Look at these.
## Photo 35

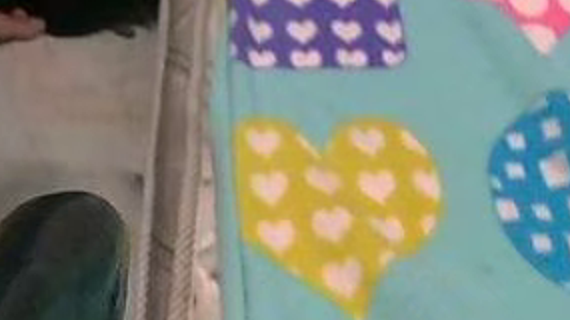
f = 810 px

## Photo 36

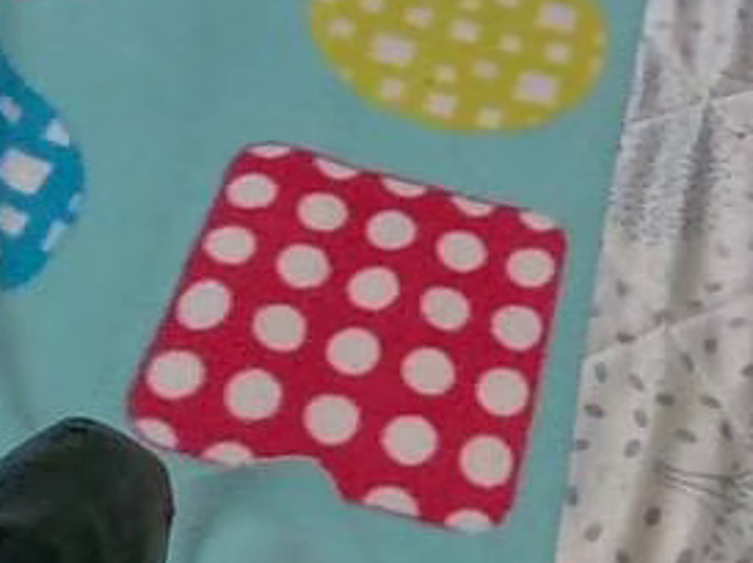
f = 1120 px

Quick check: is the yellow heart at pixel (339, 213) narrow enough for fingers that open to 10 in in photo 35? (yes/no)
yes
